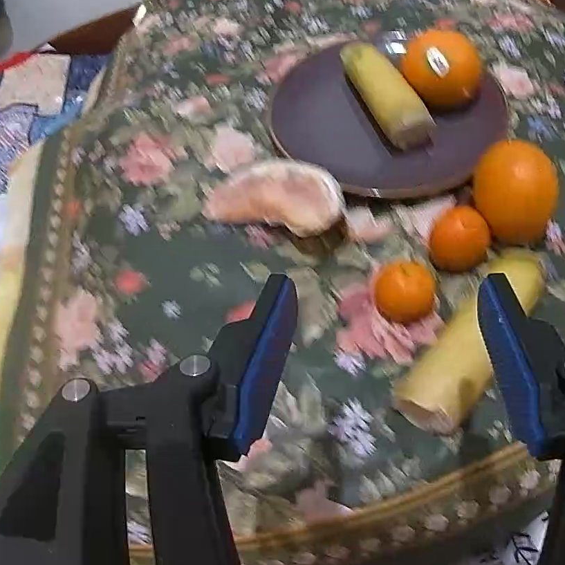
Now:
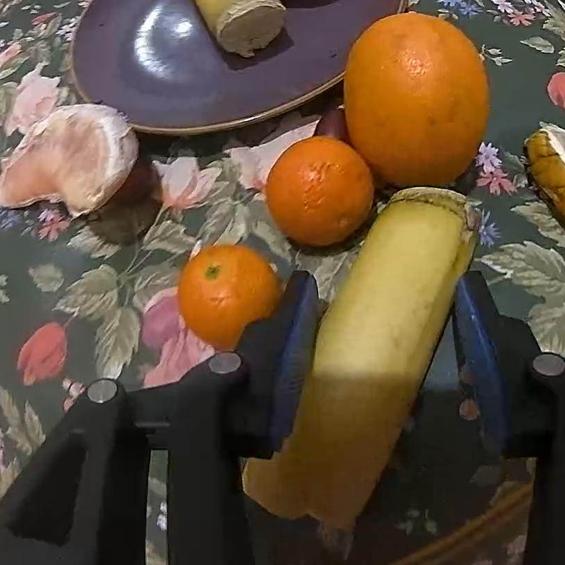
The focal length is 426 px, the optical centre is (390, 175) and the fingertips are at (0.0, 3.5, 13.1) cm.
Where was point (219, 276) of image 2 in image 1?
[410, 280]
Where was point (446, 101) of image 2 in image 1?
[536, 197]
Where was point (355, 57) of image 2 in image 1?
[484, 164]
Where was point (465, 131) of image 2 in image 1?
[543, 214]
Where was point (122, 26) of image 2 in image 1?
[306, 108]
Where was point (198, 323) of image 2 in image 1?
[395, 305]
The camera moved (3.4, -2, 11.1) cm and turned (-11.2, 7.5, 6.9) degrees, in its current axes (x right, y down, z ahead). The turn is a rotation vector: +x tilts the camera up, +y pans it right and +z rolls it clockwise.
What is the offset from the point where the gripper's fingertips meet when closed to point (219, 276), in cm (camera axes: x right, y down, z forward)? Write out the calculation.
In image 1: (410, 280)
Lens distortion: too large to triangulate
Estimated depth ≈ 11.5 cm
Right of the camera ≈ -5.0 cm
Down from the camera ≈ 2.9 cm
From the fingertips = (right, down, depth) - fingertips = (-5.0, 2.9, 11.5) - (0.0, 3.5, 13.1) = (-5.0, -0.6, -1.6) cm
Between the fingers? maybe
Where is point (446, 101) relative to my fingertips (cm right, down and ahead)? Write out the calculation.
In image 1: (536, 197)
Lens distortion: too large to triangulate
Estimated depth ≈ 12.8 cm
Right of the camera = (x - centre x) * depth / focal length = (446 - 390) * 12.8 / 426 = 1.7 cm
Down from the camera = (y - centre y) * depth / focal length = (101 - 175) * 12.8 / 426 = -2.2 cm
From the fingertips = (right, down, depth) - fingertips = (1.7, -2.2, 12.8) - (0.0, 3.5, 13.1) = (1.7, -5.7, -0.3) cm
Between the fingers? no
